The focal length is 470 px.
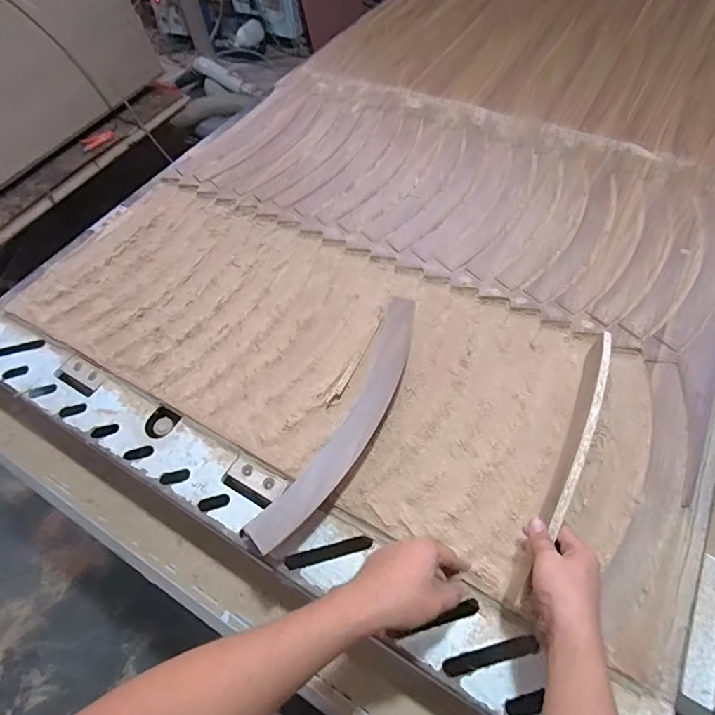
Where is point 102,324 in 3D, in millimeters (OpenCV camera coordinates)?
(-488, -64, 896)

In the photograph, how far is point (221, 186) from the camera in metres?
1.099

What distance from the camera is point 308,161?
1.137m

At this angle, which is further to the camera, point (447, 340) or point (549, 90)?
point (549, 90)

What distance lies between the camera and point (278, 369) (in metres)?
0.813

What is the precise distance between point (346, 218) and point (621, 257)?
55.7 cm

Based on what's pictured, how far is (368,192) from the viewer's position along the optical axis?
1.057 m

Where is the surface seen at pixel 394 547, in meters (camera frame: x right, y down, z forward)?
(0.042, 0.216, 0.530)

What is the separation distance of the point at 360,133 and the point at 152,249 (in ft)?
1.954

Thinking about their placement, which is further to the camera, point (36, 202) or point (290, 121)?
point (36, 202)

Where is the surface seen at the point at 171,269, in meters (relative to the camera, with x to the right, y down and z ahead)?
(-0.385, -0.182, 0.965)

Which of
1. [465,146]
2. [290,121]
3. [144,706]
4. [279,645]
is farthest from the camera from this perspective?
[290,121]

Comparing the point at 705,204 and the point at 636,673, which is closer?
the point at 636,673

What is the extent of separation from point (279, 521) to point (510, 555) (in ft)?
1.024

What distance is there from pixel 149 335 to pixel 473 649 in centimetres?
73.4

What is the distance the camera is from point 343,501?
2.238ft

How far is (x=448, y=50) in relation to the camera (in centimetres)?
142.2

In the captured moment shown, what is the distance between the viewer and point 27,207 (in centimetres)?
188.4

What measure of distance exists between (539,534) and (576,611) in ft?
0.352

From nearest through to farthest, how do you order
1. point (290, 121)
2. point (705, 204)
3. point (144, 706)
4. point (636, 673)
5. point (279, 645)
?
point (144, 706)
point (279, 645)
point (636, 673)
point (705, 204)
point (290, 121)

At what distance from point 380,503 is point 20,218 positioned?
1944 mm

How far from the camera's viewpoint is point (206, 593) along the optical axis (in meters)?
0.761

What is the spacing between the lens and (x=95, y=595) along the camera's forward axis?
1418 mm
